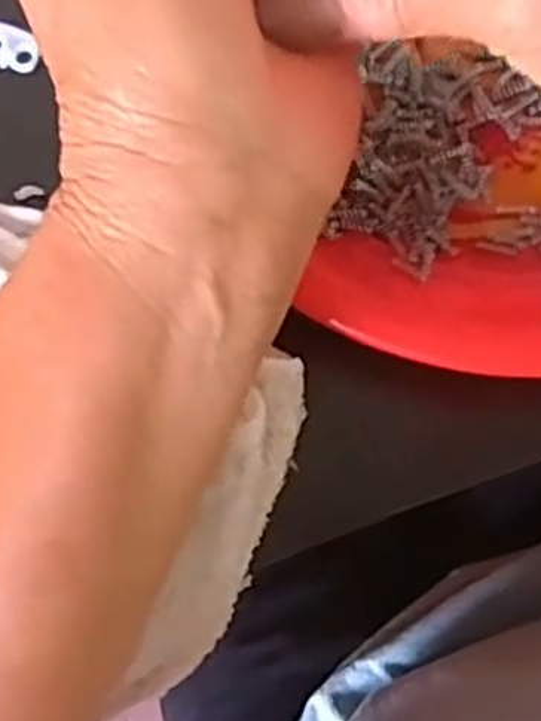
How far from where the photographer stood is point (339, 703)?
0.385 m

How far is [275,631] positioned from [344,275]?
9.97 inches

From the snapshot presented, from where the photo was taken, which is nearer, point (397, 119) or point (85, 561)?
point (85, 561)

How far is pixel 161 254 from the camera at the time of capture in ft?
0.624

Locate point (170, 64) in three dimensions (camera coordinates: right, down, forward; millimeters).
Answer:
(-19, -56, 181)

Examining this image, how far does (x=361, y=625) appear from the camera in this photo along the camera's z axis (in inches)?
18.30

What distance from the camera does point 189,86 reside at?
0.181 meters

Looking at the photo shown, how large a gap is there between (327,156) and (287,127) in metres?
0.014

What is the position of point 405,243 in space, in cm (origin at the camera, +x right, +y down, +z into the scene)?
(4.0, -3.4, 27.5)

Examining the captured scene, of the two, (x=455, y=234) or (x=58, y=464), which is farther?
(x=455, y=234)

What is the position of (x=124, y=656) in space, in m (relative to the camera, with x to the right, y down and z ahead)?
(-0.033, 0.068, 0.216)

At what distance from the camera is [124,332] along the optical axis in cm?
19.1

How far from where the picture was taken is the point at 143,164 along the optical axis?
0.187 meters

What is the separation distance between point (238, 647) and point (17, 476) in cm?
29.8

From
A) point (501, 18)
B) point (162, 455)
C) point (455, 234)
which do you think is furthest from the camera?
point (455, 234)

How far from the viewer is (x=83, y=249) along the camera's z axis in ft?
0.625

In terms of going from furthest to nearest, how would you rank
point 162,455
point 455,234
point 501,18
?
point 455,234, point 162,455, point 501,18

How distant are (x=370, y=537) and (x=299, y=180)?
30.2 cm

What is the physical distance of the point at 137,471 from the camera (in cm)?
19.9

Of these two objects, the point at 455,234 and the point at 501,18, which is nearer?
the point at 501,18

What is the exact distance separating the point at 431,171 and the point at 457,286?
1.41 inches

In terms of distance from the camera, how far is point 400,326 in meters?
0.258
